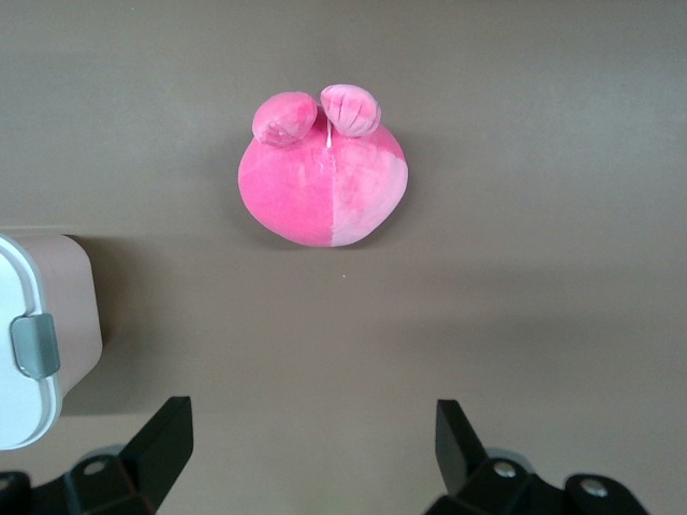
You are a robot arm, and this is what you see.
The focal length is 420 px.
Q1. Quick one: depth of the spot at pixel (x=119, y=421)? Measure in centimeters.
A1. 59.1 centimeters

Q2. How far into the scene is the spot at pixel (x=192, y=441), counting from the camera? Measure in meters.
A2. 0.172 meters

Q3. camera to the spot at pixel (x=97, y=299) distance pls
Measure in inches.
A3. 21.8 inches

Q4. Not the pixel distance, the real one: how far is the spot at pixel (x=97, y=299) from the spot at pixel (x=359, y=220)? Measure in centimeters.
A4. 37.9 centimeters

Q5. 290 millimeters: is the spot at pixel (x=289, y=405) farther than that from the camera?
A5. yes

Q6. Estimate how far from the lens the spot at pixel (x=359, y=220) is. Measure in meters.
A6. 0.440 meters

